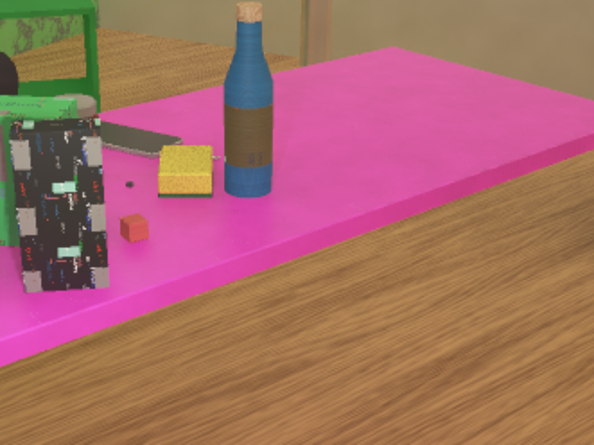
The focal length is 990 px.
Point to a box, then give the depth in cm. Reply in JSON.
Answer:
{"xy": [60, 203], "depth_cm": 94.6}

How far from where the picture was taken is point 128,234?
3.561ft

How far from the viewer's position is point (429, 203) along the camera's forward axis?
1263mm

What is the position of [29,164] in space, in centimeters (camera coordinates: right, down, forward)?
(-25.4, -5.5, 92.4)

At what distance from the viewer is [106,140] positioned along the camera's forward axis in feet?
4.478

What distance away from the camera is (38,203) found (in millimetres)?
942

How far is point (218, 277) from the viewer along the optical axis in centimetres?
105.8

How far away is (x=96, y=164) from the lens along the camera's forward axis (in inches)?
36.89

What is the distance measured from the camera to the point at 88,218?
37.73 inches

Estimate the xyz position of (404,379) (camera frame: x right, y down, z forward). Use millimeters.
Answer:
(245, 361, 2313)

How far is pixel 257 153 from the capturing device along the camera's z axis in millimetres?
1191

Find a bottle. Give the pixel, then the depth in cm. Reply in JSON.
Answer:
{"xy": [248, 110], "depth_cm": 116.6}

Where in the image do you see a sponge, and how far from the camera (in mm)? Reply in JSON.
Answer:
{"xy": [185, 173], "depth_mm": 1196}
